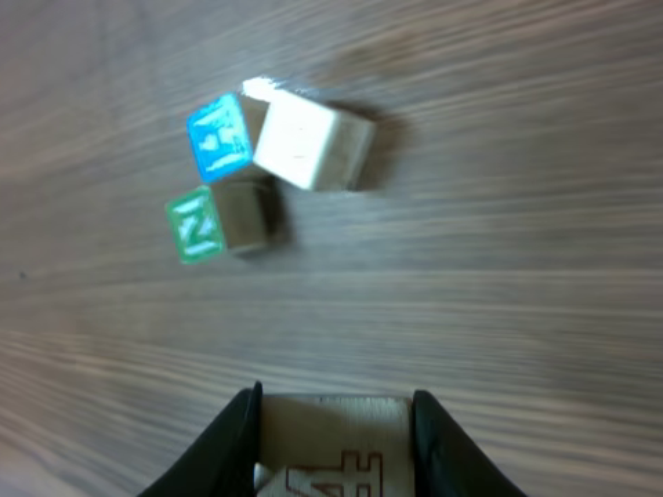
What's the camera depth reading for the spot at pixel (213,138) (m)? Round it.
0.19 meters
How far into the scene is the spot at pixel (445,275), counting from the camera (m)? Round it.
0.17 meters
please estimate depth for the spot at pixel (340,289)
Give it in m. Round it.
0.20 meters
